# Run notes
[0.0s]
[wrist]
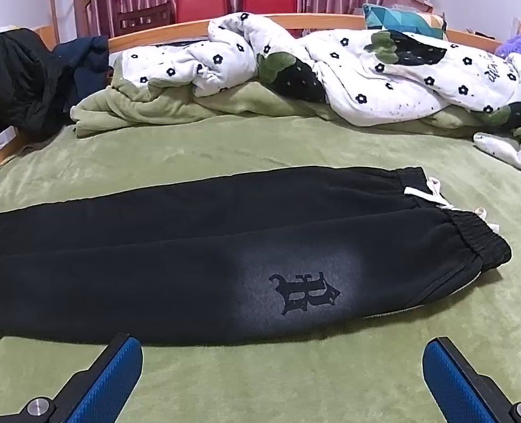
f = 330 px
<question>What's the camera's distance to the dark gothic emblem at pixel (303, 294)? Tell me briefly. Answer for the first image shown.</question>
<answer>It's 0.332 m away.</answer>
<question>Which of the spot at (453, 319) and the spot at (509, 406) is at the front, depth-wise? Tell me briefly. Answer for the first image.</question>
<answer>The spot at (509, 406) is closer.</answer>
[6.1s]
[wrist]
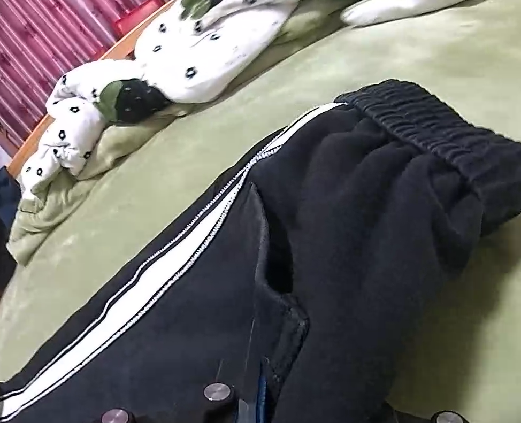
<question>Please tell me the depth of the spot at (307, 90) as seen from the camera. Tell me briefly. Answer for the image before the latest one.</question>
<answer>Close to 0.773 m.</answer>
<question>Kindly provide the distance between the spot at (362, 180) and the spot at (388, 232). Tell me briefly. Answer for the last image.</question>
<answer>About 0.025 m, straight-line.</answer>
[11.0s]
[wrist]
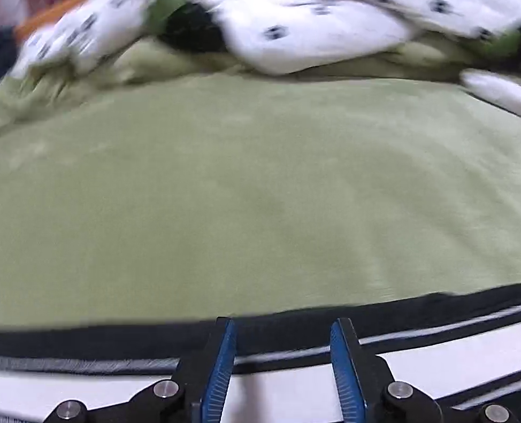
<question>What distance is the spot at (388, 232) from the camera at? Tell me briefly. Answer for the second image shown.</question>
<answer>Estimated at 0.106 m.</answer>
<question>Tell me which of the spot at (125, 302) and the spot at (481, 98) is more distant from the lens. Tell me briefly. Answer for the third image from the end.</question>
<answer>The spot at (481, 98) is the farther one.</answer>
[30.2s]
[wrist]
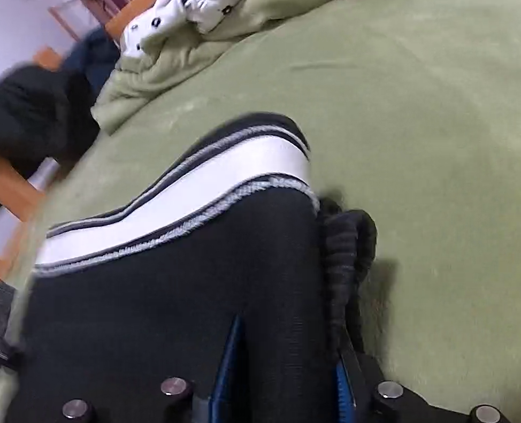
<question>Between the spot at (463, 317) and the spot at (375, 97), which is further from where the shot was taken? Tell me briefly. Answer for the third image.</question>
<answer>That's the spot at (375, 97).</answer>
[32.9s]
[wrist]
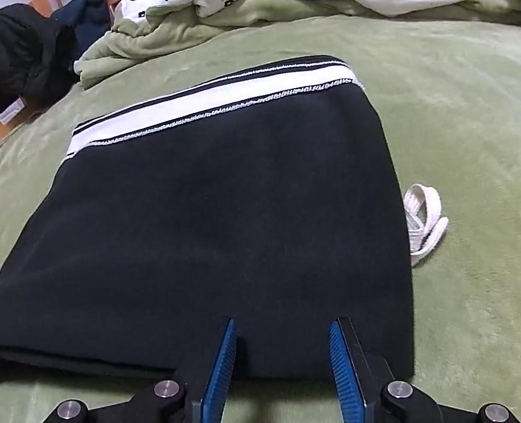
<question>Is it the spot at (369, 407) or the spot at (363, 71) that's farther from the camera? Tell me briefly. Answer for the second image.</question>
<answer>The spot at (363, 71), by depth.</answer>
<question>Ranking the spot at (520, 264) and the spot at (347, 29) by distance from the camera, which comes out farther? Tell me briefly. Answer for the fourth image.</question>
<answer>My answer is the spot at (347, 29).</answer>
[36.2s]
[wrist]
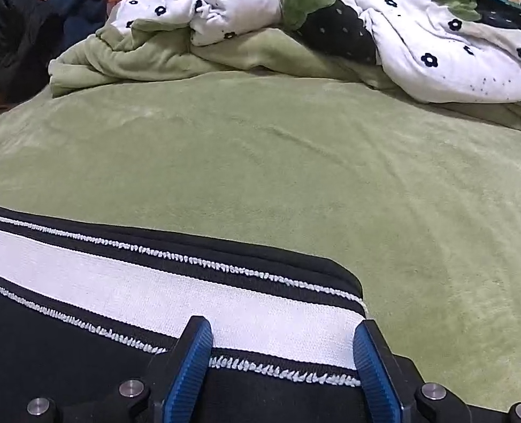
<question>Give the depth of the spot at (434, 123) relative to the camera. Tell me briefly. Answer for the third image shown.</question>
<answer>About 0.340 m from the camera.</answer>
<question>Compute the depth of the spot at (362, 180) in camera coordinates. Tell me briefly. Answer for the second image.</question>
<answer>Roughly 0.121 m.</answer>
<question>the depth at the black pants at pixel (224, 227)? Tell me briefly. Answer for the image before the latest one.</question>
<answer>0.176 m from the camera.</answer>
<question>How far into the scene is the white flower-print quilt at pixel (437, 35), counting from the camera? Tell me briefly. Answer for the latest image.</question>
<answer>0.435 m or so.</answer>
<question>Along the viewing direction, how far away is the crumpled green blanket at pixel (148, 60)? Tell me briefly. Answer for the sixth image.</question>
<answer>Its depth is about 0.579 m.</answer>
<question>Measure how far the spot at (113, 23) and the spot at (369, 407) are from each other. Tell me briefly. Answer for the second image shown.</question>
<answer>They're about 2.539 m apart.</answer>
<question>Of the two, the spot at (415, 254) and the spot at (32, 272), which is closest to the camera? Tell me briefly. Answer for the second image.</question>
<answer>The spot at (415, 254) sits closer.</answer>
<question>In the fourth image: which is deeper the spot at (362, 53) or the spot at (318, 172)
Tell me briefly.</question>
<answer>the spot at (362, 53)</answer>
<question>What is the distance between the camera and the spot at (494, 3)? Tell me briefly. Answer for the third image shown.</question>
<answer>The spot at (494, 3) sits about 0.334 m away.</answer>
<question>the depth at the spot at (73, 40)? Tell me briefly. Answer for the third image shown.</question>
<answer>0.515 m.</answer>
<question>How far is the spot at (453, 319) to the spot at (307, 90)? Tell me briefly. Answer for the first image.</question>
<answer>Roughly 0.634 m in a straight line.</answer>
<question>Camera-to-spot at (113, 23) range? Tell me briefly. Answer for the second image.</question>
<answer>It's about 1.898 m away.</answer>
